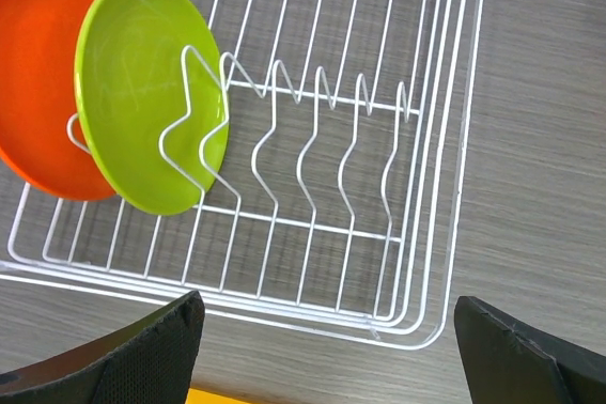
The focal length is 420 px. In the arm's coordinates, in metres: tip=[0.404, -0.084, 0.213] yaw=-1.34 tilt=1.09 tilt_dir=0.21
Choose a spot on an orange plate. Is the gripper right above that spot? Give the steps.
Orange plate: pixel (39, 26)
Where the gripper would land: (327, 329)
Error right in the picture ≈ -0.174 m
Error up in the picture ≈ 0.173 m
Picture right, in the arm's axes = (cos(yaw), sin(yaw)) = (cos(-1.34), sin(-1.34)) = (0.229, -0.973)
Picture up, in the arm's axes = (-sin(yaw), cos(yaw)) = (0.973, 0.229)
Move = error right × picture right + error up × picture up = -0.174 × (0.229, -0.973) + 0.173 × (0.973, 0.229) = (0.128, 0.209) m
New position = tip + move = (0.404, -0.084) + (0.128, 0.209) = (0.532, 0.125) m
Length of the move = √(0.128² + 0.209²) = 0.245 m
Lined up (within 0.02 m)? 0.245 ≥ 0.02, so no
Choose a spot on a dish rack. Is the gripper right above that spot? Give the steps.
Dish rack: pixel (322, 232)
Where the gripper would land: (327, 329)
Error right in the picture ≈ -0.004 m
Error up in the picture ≈ 0.079 m
Picture right, in the arm's axes = (cos(yaw), sin(yaw)) = (cos(-1.34), sin(-1.34)) = (0.229, -0.973)
Picture up, in the arm's axes = (-sin(yaw), cos(yaw)) = (0.973, 0.229)
Move = error right × picture right + error up × picture up = -0.004 × (0.229, -0.973) + 0.079 × (0.973, 0.229) = (0.076, 0.022) m
New position = tip + move = (0.404, -0.084) + (0.076, 0.022) = (0.480, -0.062) m
Length of the move = √(0.076² + 0.022²) = 0.079 m
Lined up (within 0.02 m)? 0.079 ≥ 0.02, so no
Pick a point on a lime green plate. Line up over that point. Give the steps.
Lime green plate: pixel (134, 39)
Where the gripper would land: (327, 329)
Error right in the picture ≈ -0.117 m
Error up in the picture ≈ 0.164 m
Picture right, in the arm's axes = (cos(yaw), sin(yaw)) = (cos(-1.34), sin(-1.34)) = (0.229, -0.973)
Picture up, in the arm's axes = (-sin(yaw), cos(yaw)) = (0.973, 0.229)
Move = error right × picture right + error up × picture up = -0.117 × (0.229, -0.973) + 0.164 × (0.973, 0.229) = (0.133, 0.151) m
New position = tip + move = (0.404, -0.084) + (0.133, 0.151) = (0.537, 0.067) m
Length of the move = √(0.133² + 0.151²) = 0.201 m
Lined up before the move (within 0.02 m)? 0.201 ≥ 0.02, so no
